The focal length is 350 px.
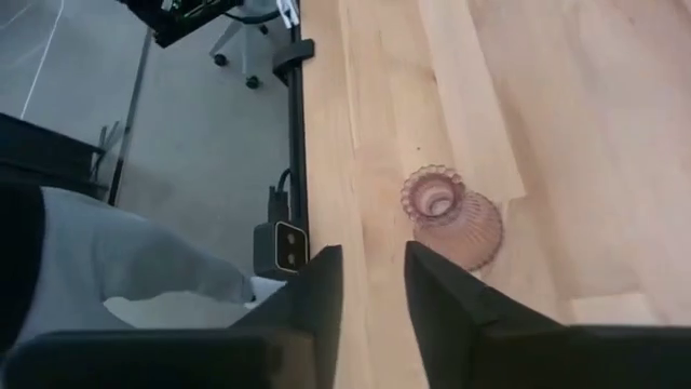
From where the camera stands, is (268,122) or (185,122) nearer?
(268,122)

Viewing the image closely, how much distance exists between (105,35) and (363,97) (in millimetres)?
3369

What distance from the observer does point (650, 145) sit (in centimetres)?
24.1

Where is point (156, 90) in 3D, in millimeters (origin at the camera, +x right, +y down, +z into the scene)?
(-1158, -658, 2164)

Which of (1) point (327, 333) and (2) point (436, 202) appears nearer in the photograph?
(1) point (327, 333)

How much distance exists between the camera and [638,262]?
0.22m

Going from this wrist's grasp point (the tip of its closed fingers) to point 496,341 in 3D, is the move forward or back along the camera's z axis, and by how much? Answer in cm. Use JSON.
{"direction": "back", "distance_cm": 5.4}

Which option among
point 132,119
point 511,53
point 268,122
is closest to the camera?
point 511,53

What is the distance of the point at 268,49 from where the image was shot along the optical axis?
177.5 cm

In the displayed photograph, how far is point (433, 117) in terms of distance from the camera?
326mm

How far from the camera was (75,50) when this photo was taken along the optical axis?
3020 millimetres

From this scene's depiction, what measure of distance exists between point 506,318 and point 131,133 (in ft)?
8.15

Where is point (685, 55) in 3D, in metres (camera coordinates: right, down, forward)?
(0.245, -0.100, 0.250)

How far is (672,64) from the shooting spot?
251 mm

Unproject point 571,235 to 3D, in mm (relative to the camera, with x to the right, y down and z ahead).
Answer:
(162, 27, 245)

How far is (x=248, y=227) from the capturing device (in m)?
1.44

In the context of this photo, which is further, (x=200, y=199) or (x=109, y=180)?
(x=109, y=180)

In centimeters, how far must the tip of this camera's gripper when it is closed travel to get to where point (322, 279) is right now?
3.5

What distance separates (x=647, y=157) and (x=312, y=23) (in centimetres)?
38.2

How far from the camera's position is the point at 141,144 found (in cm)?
202.9

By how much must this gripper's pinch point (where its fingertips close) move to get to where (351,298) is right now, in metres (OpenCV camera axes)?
(-0.003, 0.071, 0.195)

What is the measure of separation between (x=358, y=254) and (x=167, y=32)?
526 mm

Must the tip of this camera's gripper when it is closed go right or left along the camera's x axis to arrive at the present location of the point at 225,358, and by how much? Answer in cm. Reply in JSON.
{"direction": "left", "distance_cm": 2.2}

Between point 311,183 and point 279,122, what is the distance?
1.27 meters

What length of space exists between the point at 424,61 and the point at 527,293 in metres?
0.23

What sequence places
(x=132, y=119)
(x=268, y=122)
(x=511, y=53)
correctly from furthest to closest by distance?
(x=132, y=119), (x=268, y=122), (x=511, y=53)

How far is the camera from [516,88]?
0.979 ft
